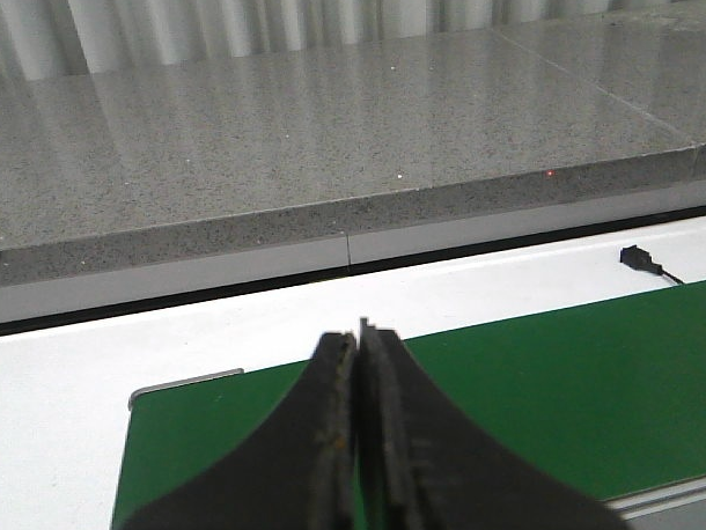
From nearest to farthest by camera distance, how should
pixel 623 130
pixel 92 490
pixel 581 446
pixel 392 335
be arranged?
pixel 392 335, pixel 581 446, pixel 92 490, pixel 623 130

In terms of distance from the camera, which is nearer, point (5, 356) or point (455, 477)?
point (455, 477)

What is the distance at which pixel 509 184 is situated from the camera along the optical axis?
58.3cm

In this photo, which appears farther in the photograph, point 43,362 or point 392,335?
point 43,362

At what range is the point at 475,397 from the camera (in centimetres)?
37.6

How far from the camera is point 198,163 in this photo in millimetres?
655

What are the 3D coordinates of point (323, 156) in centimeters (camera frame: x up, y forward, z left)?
(12.4, 64.6, 3.4)

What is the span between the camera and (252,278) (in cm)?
60.7

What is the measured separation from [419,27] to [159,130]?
51.3 centimetres

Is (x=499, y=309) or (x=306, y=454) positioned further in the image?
(x=499, y=309)

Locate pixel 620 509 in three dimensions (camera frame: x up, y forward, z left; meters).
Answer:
(-0.131, 0.314, -0.144)

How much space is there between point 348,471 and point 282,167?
56.9cm

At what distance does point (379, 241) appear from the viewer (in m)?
0.604

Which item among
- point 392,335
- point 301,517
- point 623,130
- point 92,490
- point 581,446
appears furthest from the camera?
point 623,130

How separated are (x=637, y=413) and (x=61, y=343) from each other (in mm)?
502

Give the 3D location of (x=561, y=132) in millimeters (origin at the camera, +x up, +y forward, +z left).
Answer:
(152, 648, -240)

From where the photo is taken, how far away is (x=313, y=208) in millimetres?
560

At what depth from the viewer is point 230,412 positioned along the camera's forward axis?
383mm

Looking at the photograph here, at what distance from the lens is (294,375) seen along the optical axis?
406 mm

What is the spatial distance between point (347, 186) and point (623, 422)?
1.101 ft

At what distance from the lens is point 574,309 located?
0.435m

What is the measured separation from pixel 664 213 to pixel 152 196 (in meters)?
0.569

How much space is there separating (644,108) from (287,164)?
1.435ft
